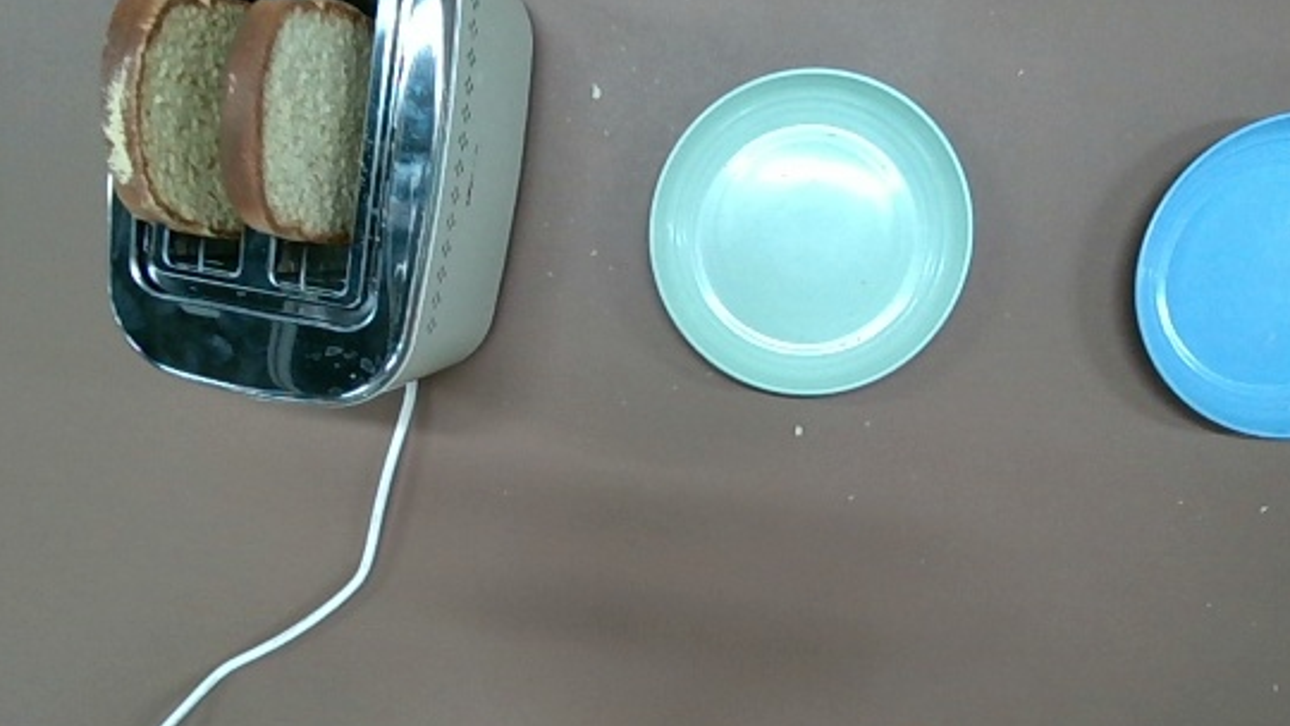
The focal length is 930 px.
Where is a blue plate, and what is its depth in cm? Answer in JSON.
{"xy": [1288, 271], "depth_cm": 57.0}
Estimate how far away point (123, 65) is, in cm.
37.3
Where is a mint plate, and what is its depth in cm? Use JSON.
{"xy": [811, 235], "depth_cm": 58.5}
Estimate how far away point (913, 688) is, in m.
0.642
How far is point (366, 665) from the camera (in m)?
0.662
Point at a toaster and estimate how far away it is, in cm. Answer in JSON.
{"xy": [464, 149], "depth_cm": 45.9}
